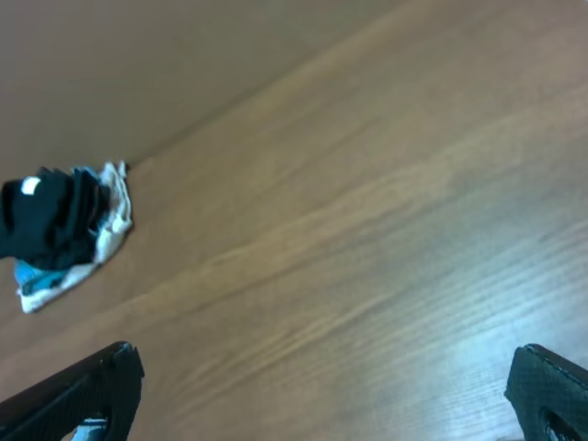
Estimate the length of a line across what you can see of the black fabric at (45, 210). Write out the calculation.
Real size ≈ 19.6 cm
Endpoints: (32, 265), (55, 170)
Apparent size = √((55 - 32)² + (265 - 170)²) = 98 px
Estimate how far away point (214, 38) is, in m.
0.735
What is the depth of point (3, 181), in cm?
95.2
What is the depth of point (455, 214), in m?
0.468
